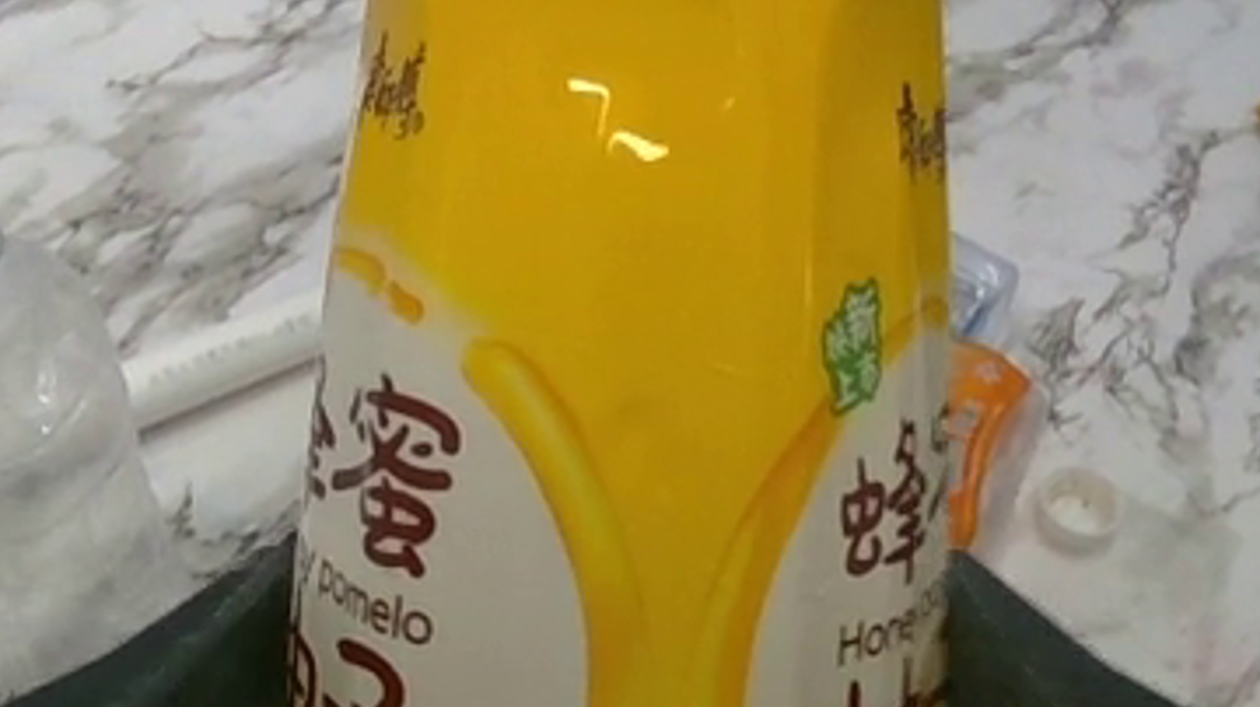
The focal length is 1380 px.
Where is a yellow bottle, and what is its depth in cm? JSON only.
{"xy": [624, 551], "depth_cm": 10.5}
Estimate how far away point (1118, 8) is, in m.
0.71
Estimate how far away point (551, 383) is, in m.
0.10
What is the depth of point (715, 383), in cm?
10.5
